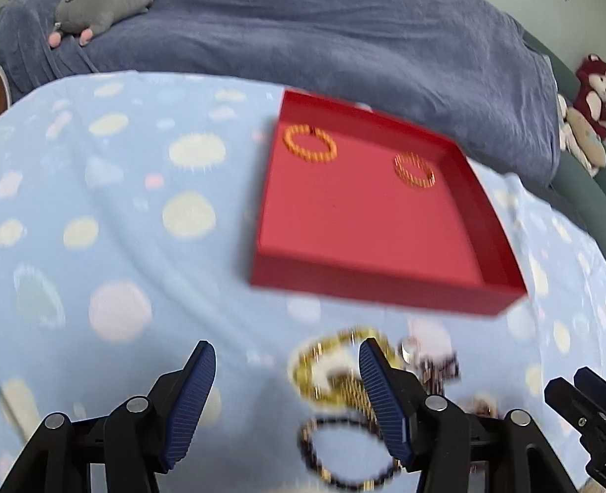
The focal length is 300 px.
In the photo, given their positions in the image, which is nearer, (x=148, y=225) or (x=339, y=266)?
(x=339, y=266)

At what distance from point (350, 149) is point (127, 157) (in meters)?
0.255

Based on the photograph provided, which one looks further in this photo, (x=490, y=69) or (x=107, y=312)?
(x=490, y=69)

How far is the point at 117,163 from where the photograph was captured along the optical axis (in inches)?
10.19

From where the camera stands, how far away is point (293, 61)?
744 mm

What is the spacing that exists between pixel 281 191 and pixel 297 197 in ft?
0.054

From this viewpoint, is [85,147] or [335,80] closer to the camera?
[85,147]

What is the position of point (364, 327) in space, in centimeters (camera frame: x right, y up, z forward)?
(4.6, -5.9, 21.6)

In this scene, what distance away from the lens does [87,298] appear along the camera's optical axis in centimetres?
17.4

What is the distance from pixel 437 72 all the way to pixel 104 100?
1126mm

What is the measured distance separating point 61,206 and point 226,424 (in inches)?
9.22

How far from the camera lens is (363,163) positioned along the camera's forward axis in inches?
13.61

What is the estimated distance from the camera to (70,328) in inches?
6.17

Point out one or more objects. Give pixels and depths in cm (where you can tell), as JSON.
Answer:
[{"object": "orange bead bracelet", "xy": [310, 143]}, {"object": "gold bracelet", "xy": [414, 170]}, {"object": "red tray", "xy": [374, 270], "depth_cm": 19.1}, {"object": "spotted blue cloth", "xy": [88, 221], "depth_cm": 21.1}]

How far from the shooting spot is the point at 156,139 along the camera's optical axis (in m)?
0.294

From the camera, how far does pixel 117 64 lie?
65.5cm

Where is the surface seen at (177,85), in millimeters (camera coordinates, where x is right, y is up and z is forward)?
(-183, 245, 382)

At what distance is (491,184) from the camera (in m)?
0.428
